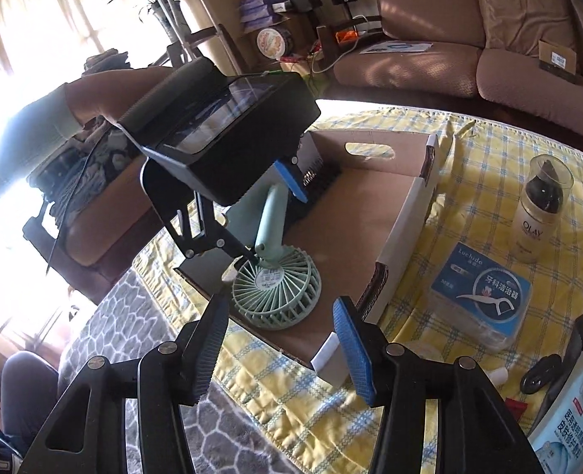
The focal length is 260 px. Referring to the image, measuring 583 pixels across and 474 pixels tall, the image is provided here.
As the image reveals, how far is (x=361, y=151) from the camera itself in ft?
1.050

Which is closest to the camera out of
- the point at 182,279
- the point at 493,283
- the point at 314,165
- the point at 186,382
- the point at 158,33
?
the point at 186,382

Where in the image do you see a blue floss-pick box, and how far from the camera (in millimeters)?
(481, 294), 148 millimeters

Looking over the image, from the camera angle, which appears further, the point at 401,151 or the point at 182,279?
the point at 182,279

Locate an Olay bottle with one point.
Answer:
[539, 211]

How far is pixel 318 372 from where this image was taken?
12.6cm

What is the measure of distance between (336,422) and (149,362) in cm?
14.7

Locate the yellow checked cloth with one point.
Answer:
(473, 174)

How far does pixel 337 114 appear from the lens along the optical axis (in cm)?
48.3

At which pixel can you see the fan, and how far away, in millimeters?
(277, 285), 214 millimeters

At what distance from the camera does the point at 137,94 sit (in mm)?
129

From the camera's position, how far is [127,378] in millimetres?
58

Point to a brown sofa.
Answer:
(494,41)

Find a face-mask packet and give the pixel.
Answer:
(577, 422)

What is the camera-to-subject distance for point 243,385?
19.2 centimetres

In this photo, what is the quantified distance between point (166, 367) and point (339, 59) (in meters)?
1.191

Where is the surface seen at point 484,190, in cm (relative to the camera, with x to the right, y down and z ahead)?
(23.5, -5.5, 23.9)

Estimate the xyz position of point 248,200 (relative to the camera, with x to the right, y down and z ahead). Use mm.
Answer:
(-48, -41, 281)

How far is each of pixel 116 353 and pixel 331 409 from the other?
11.37 inches

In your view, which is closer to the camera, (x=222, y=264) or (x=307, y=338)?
(x=307, y=338)

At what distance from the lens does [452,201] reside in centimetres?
24.7

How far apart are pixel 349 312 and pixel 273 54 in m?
1.814

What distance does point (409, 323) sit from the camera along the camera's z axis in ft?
0.601
